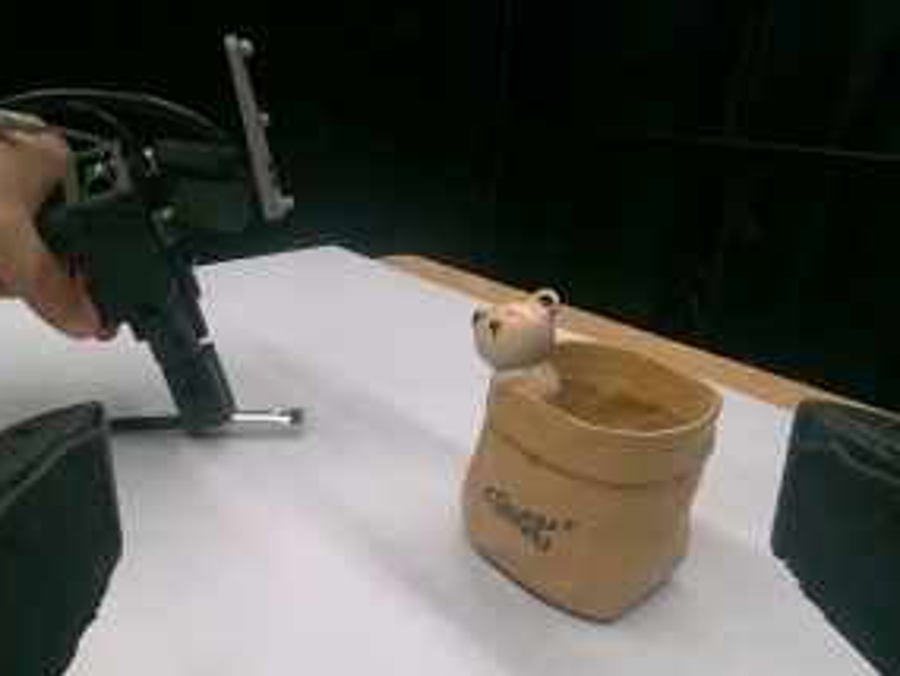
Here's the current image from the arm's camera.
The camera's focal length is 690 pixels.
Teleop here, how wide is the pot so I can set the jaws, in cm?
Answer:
7.6 cm
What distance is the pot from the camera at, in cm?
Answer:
22.2 cm
